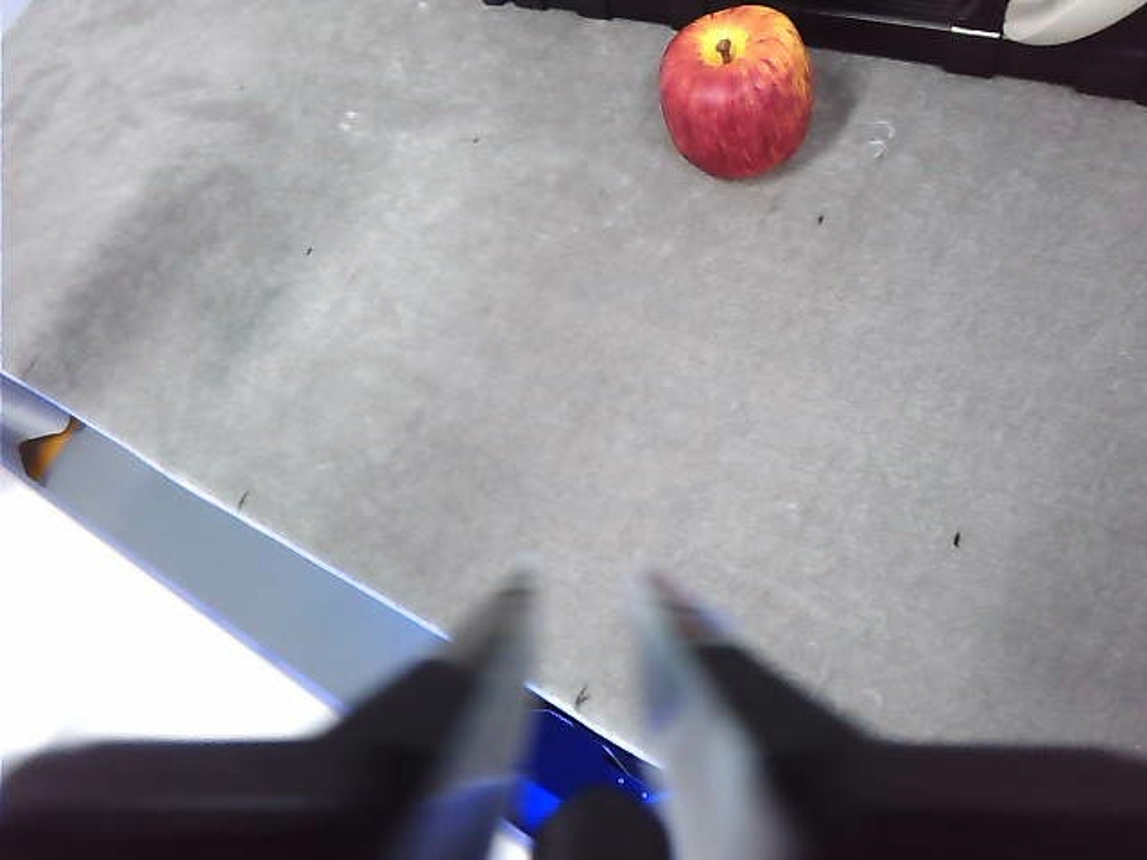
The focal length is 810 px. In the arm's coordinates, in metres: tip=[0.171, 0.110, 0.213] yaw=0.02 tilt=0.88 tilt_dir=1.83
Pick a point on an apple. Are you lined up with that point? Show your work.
Apple: pixel (739, 67)
Spot straight below the gripper: (734, 736)
Offset right in the image ≈ 0.032 m
Offset up in the image ≈ 0.269 m
Image right, in the arm's axes = (cos(yaw), sin(yaw)) = (cos(0.02), sin(0.02)) = (1.000, 0.020)
Image up, in the arm's axes = (-sin(yaw), cos(yaw)) = (-0.020, 1.000)
Move = offset right × image right + offset up × image up = 0.032 × (1.000, 0.020) + 0.269 × (-0.020, 1.000) = (0.027, 0.270) m
New position = tip + move = (0.171, 0.110) + (0.027, 0.270) = (0.198, 0.380) m
Length of the move = √(0.027² + 0.270²) = 0.271 m
Lined up (within 0.02 m)? 0.271 ≥ 0.02, so no
